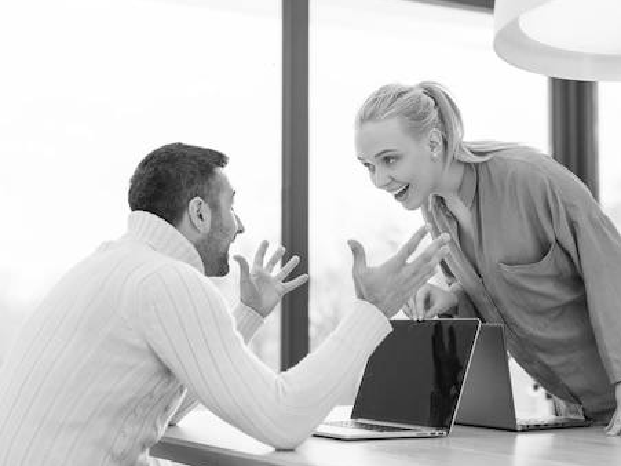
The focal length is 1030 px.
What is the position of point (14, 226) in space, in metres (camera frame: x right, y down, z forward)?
(-1.00, -0.02, 3.46)

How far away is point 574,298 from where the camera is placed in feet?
6.76

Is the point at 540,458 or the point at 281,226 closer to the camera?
the point at 540,458

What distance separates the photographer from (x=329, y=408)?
1.61 metres

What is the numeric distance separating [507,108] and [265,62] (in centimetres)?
121

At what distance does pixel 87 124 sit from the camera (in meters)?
3.60

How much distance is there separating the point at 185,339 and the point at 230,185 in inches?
16.3

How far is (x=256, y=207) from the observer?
12.7ft

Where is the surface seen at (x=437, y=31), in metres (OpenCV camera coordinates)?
(0.54, -0.86, 4.42)

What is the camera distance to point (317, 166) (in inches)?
158

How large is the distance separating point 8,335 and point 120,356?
198 centimetres

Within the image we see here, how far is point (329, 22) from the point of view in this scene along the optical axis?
416cm

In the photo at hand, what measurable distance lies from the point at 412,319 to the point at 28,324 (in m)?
0.85

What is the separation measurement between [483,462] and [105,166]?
240 centimetres

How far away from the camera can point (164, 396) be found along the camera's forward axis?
5.42ft

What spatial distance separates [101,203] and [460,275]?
175 centimetres

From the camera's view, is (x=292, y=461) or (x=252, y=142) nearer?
(x=292, y=461)

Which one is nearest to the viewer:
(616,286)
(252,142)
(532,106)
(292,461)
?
(292,461)

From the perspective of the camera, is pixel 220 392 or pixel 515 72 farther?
pixel 515 72

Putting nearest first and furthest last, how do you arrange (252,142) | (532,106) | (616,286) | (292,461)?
(292,461)
(616,286)
(252,142)
(532,106)

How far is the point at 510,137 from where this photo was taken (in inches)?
179

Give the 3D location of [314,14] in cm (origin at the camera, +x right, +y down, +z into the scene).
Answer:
(2, -87, 412)

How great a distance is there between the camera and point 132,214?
5.85 ft
